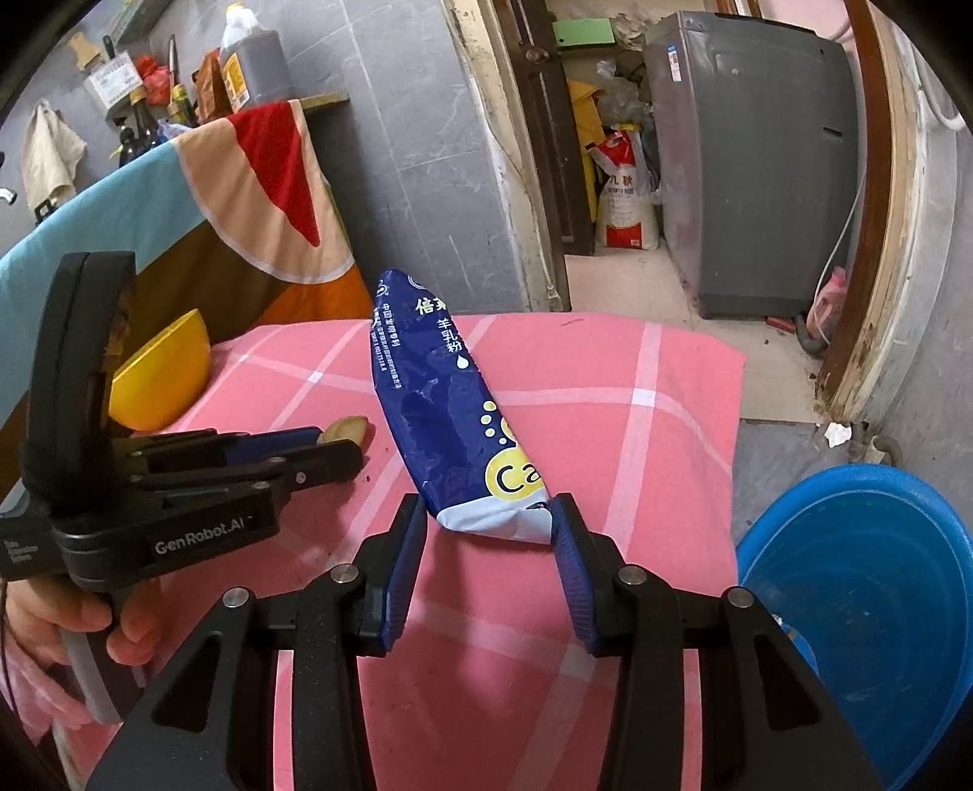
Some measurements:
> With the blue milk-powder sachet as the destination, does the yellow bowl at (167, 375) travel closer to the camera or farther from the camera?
closer
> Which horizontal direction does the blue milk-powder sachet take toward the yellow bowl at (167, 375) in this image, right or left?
left
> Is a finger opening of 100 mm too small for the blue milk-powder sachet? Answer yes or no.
no
